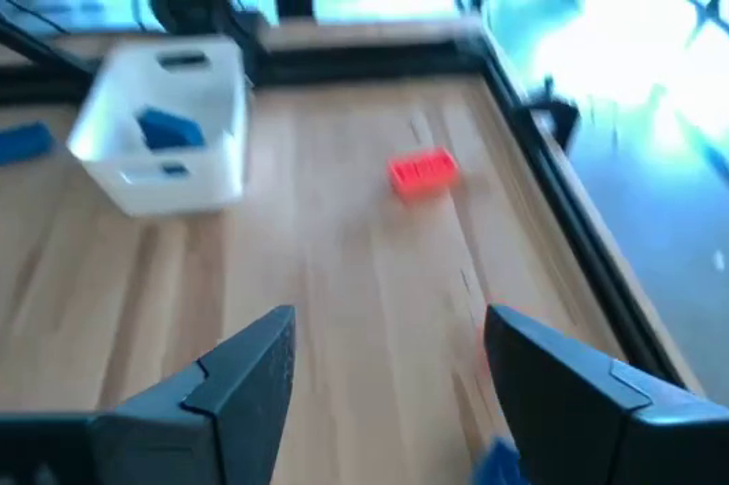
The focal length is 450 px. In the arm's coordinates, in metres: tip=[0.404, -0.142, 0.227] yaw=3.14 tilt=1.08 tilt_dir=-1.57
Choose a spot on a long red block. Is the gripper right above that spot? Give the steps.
Long red block: pixel (421, 171)
Where the gripper would land: below the picture
Gap right in the picture ≈ 0.060 m
Gap up in the picture ≈ 0.301 m
Picture right, in the arm's axes = (cos(yaw), sin(yaw)) = (cos(3.14), sin(3.14)) = (-1.000, 0.002)
Picture up, in the arm's axes = (-sin(yaw), cos(yaw)) = (-0.002, -1.000)
Move = gap right × picture right + gap up × picture up = 0.060 × (-1.000, 0.002) + 0.301 × (-0.002, -1.000) = (-0.061, -0.301) m
Goal = tip + move = (0.404, -0.142) + (-0.061, -0.301) = (0.343, -0.443) m
Length of the move = √((-0.061)² + (-0.301)²) = 0.307 m
Lined up (within 0.02 m)? 0.307 ≥ 0.02, so no
